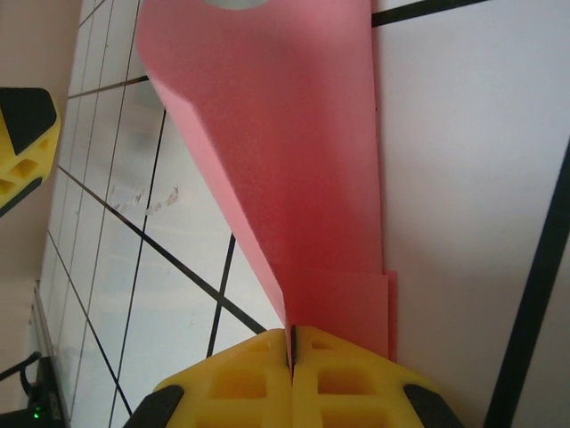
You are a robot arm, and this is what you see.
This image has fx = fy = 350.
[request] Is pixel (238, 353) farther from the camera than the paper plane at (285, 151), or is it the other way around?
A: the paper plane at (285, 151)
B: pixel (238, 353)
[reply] A
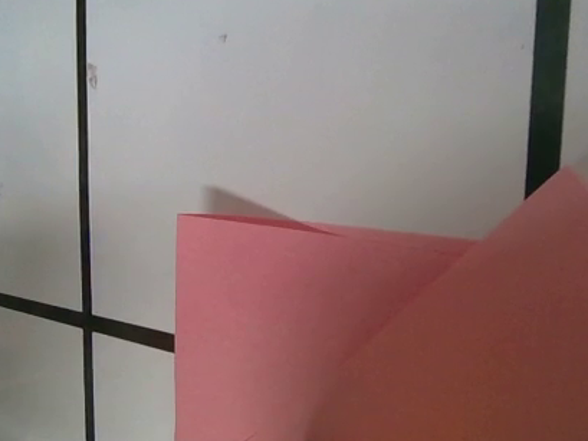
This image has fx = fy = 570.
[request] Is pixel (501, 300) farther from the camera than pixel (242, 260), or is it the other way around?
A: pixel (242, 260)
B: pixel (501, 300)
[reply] A
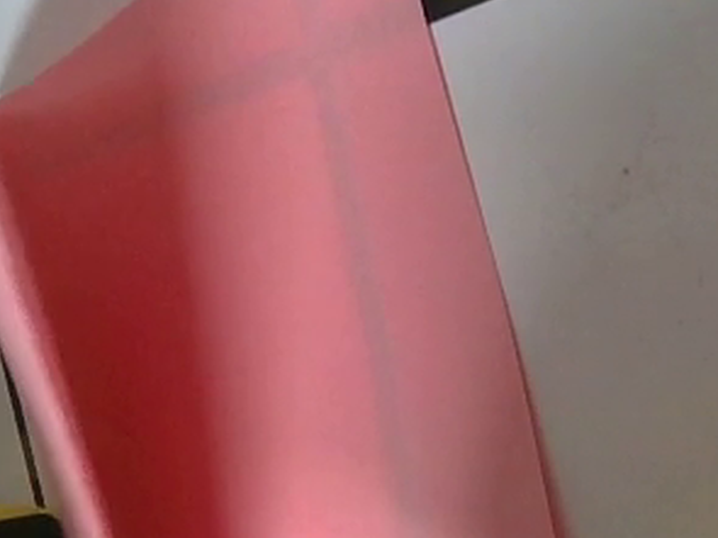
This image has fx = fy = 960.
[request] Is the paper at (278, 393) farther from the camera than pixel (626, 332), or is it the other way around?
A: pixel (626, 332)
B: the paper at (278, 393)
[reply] B
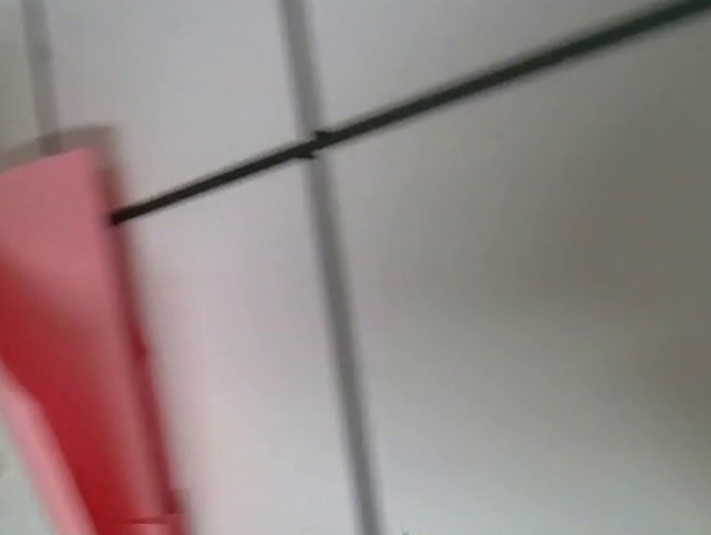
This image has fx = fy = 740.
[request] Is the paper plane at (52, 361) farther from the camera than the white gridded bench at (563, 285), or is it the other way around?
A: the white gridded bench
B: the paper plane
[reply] B
